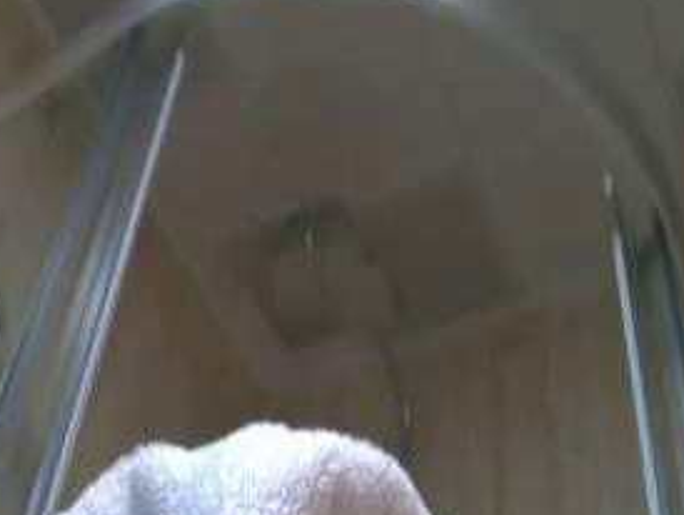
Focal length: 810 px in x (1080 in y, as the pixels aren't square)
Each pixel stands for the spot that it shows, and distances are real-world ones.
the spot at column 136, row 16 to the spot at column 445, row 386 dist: 0.79 meters
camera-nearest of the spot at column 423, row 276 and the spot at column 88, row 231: the spot at column 88, row 231
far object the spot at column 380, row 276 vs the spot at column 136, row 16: the spot at column 380, row 276
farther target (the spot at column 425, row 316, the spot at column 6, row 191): the spot at column 425, row 316
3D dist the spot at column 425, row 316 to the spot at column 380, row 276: 0.11 meters
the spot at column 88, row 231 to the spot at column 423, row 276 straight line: 0.84 meters
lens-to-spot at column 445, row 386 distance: 1.53 meters
